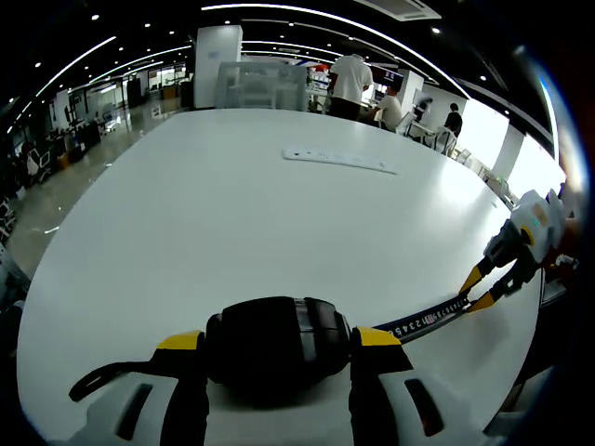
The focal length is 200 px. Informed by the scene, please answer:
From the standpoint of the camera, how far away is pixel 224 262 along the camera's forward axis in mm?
192

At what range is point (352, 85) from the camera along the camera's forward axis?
1.991 m

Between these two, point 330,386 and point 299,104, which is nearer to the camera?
point 330,386

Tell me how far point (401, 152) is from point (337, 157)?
0.367m

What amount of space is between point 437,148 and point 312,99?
2456 millimetres

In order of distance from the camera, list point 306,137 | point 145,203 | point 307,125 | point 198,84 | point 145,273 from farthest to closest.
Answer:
point 198,84 → point 307,125 → point 306,137 → point 145,203 → point 145,273

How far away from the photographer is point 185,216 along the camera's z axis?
0.230 meters

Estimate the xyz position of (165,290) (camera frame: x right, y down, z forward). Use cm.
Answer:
(-11.6, 5.3, 15.9)

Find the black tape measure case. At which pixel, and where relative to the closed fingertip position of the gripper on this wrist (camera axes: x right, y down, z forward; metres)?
(277,315), offset (-0.007, -0.024, -0.035)

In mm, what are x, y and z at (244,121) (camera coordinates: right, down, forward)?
(-134, -370, 560)

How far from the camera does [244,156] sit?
0.361 metres

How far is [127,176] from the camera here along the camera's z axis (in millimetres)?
286

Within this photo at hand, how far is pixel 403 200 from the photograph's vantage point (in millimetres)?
335

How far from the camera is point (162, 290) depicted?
15.8 cm

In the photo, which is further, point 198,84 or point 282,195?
point 198,84

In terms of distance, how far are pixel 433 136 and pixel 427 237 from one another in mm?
3639

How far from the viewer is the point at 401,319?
159 millimetres

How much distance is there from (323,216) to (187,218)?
17.8 centimetres
